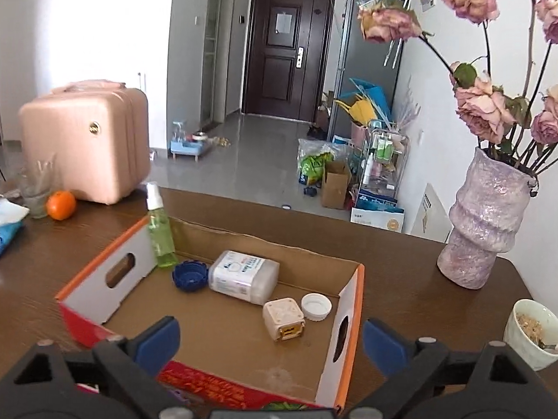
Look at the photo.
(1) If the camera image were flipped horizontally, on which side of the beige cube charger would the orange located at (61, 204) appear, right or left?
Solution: Right.
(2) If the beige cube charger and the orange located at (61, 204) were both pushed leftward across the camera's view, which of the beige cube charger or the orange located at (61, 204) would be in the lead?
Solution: The orange.
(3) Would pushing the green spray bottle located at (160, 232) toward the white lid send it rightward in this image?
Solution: Yes.
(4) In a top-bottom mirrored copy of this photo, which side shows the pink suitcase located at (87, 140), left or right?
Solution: Left.
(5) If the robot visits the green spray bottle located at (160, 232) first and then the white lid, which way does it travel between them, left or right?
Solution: Right.
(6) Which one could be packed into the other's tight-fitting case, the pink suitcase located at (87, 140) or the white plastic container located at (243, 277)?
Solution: The white plastic container.
